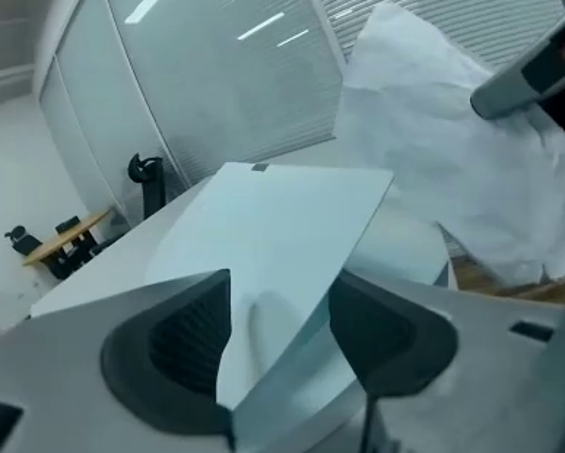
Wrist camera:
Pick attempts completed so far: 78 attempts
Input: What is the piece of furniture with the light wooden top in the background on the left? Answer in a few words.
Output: A table
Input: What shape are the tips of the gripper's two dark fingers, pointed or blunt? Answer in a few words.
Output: Blunt
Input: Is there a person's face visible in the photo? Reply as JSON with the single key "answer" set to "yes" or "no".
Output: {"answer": "no"}
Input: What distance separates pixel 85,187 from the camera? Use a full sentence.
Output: Relative to the camera, pixel 85,187 sits at a depth of 77.7 inches.
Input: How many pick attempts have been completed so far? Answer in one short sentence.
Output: 78 pick attempts have been completed so far.
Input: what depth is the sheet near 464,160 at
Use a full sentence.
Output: The distance between the camera and the sheet near 464,160 comes out to 5.7 inches.
